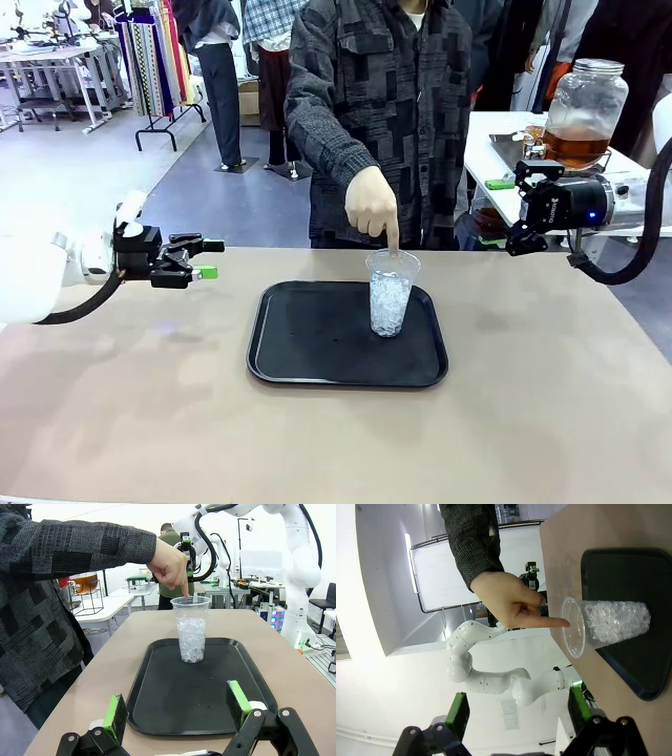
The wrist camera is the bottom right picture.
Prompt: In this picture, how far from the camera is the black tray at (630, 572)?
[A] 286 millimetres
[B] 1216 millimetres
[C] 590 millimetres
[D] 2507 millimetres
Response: A

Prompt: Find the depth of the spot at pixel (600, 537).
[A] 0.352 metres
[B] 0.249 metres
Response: A

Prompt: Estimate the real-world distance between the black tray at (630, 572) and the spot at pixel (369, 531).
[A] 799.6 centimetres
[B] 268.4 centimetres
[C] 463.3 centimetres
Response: B

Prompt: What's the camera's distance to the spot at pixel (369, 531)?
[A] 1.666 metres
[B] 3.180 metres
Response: A

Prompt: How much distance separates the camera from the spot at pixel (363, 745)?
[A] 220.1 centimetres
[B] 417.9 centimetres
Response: A

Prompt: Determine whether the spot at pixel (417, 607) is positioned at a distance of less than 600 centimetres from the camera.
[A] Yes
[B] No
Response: A

